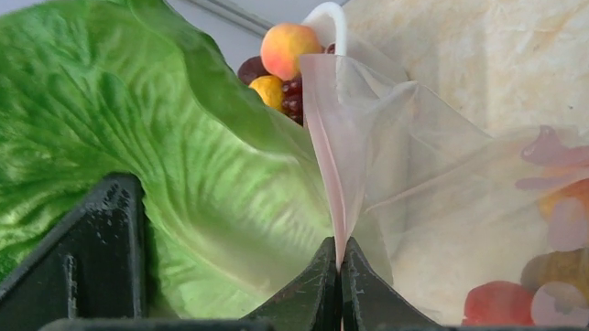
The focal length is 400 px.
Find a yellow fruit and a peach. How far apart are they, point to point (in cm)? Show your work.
Yellow fruit: at (268, 86), depth ≈ 53.0 cm
Peach: at (289, 41), depth ≈ 50.6 cm
Gap across the image ≈ 6.0 cm
Depth gap = 53.0 - 50.6 = 2.4 cm
Total distance = √(gap across the image² + depth gap²) = √(6.0² + 2.4²) = 6.5 cm
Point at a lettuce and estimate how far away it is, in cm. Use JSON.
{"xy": [103, 90], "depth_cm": 14.1}
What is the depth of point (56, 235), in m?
0.140
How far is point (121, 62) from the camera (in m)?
0.141
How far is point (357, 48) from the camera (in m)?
0.460
